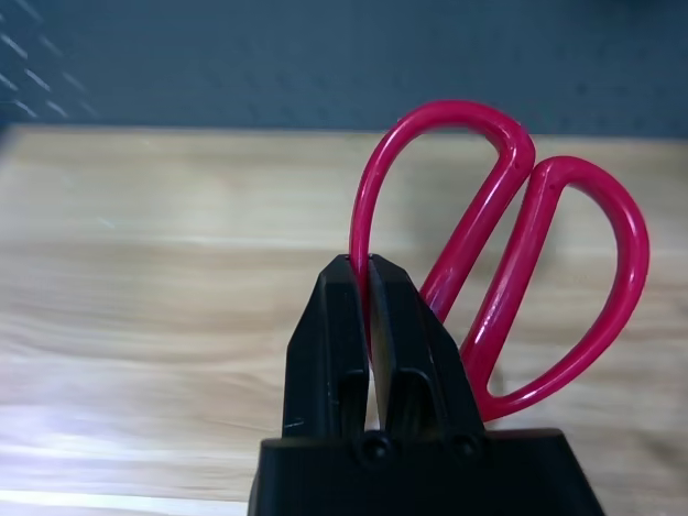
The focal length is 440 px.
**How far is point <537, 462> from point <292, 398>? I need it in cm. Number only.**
4.2

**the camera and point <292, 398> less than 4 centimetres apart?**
No

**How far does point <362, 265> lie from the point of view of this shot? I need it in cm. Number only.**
12.2

